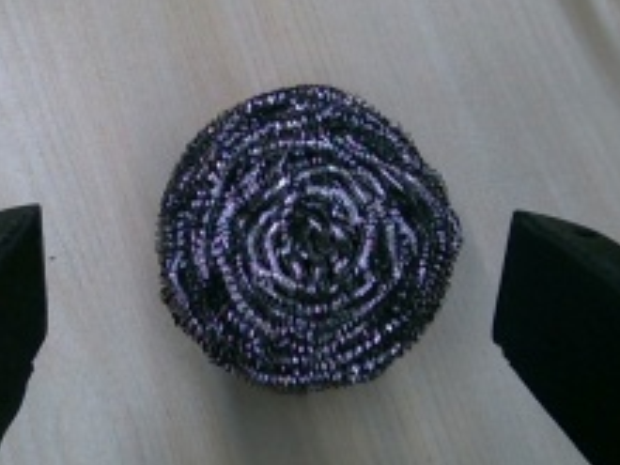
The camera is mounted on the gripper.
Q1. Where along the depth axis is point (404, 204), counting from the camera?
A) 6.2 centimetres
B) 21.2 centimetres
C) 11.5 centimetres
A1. C

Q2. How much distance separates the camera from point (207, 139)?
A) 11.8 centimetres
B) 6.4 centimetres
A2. A

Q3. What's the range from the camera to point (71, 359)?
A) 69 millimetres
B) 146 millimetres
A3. B

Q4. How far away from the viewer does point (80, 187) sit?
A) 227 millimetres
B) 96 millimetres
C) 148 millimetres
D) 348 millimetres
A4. C

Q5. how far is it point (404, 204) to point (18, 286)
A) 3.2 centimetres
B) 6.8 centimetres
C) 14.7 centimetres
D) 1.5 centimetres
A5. B

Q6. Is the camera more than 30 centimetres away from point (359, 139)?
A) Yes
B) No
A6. B

